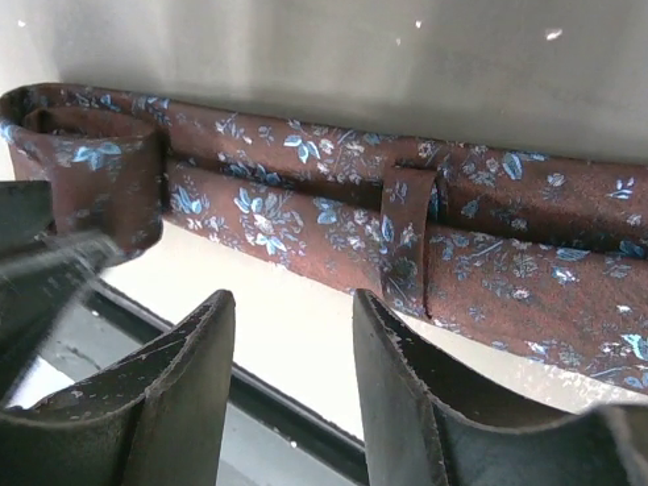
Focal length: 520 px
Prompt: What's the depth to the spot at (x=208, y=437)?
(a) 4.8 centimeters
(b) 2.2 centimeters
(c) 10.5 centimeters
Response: c

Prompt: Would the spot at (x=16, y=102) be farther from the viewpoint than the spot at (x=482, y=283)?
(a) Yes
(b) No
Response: a

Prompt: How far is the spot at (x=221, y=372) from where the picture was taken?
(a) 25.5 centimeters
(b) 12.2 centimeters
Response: b

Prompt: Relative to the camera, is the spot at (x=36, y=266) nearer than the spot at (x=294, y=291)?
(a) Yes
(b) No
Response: a

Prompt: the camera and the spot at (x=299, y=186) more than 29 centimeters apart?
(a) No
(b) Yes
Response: a

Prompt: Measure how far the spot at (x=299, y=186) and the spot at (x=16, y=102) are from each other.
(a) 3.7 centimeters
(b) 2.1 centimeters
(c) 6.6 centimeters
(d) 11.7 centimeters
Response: d

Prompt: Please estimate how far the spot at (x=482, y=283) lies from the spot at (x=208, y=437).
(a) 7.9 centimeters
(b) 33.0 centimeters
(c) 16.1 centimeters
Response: a

